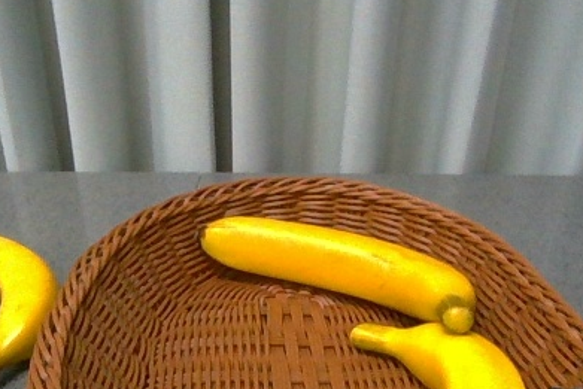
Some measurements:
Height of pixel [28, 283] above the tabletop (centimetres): 3.4
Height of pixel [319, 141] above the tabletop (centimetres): 2.2
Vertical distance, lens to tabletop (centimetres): 22.1
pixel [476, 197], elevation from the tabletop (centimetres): 0.0
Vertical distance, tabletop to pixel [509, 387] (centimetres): 4.2
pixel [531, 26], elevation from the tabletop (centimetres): 14.5
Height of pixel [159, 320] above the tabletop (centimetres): 1.5
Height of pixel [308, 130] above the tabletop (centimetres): 3.4
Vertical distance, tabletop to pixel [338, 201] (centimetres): 5.9
